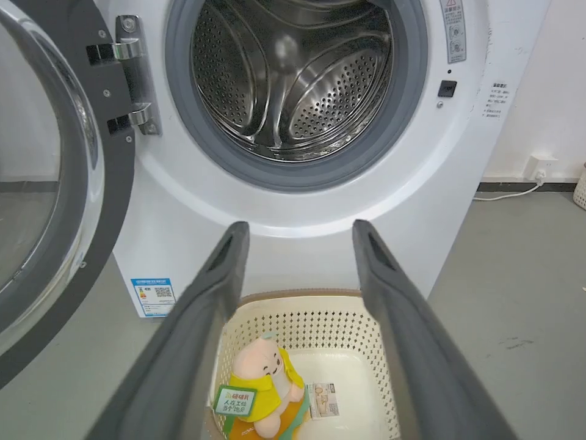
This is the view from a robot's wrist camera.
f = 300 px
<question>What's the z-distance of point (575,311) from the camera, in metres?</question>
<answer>0.680</answer>
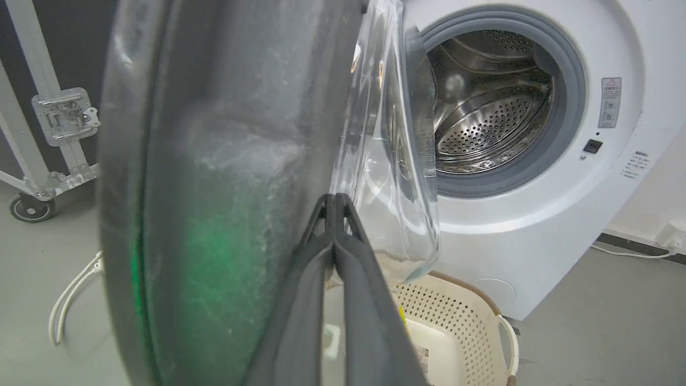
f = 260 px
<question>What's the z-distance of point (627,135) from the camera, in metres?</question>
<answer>0.396</answer>
